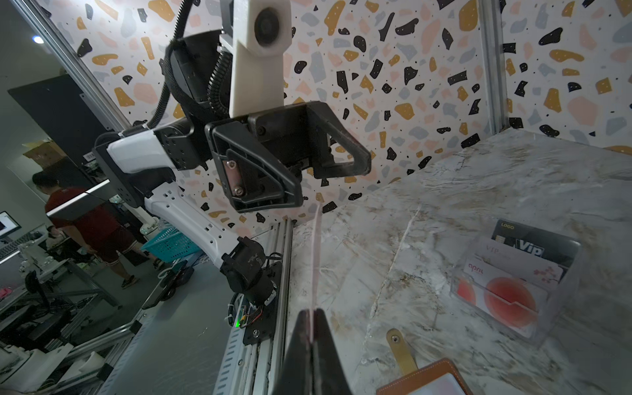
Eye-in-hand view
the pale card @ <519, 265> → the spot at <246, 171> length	36 centimetres
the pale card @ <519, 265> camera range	29 centimetres
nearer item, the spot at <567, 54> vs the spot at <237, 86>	the spot at <237, 86>
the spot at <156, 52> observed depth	60 centimetres
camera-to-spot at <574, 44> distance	44 centimetres
